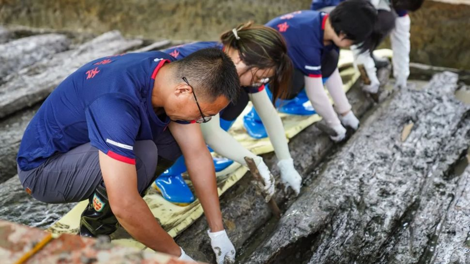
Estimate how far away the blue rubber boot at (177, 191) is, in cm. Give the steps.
Endpoints: (166, 176), (184, 205)
Physical size ~ 17.7 cm
Size in pixels = sqrt((184 - 166)**2 + (205 - 176)**2) = 34 px
Focal length ~ 490 px
Distance = focal length * physical size / size in pixels = 490 * 17.7 / 34 = 255.1 cm
